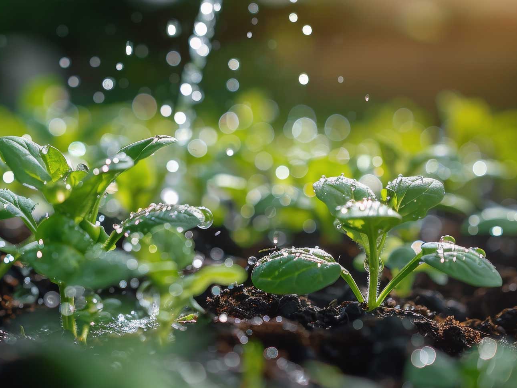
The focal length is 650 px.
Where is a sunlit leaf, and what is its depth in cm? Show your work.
Pixel: (167, 218)
Endpoints: (115, 227), (211, 214)
Apparent span = √((211 - 115)² + (227 - 214)²) = 97 px
Physical span ≈ 3.9 cm
Depth = focal length × physical span / apparent span = 650 × 3.9 / 97 = 26.1 cm
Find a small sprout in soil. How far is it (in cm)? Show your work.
Pixel: (373, 238)
Endpoints: (248, 260), (480, 249)
Apparent span = √((480 - 248)² + (260 - 249)²) = 232 px
Physical span ≈ 9.8 cm
Depth = focal length × physical span / apparent span = 650 × 9.8 / 232 = 27.5 cm
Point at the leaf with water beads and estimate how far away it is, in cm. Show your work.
Pixel: (296, 271)
Endpoints: (252, 274), (343, 267)
Apparent span = √((343 - 252)² + (274 - 267)²) = 91 px
Physical span ≈ 3.8 cm
Depth = focal length × physical span / apparent span = 650 × 3.8 / 91 = 27.1 cm
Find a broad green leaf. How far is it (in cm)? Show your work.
Pixel: (81, 265)
Endpoints: (19, 257), (143, 272)
Apparent span = √((143 - 19)² + (272 - 257)²) = 125 px
Physical span ≈ 4.6 cm
Depth = focal length × physical span / apparent span = 650 × 4.6 / 125 = 23.9 cm
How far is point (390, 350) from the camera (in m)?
0.25
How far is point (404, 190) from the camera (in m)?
0.29
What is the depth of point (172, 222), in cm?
26.0
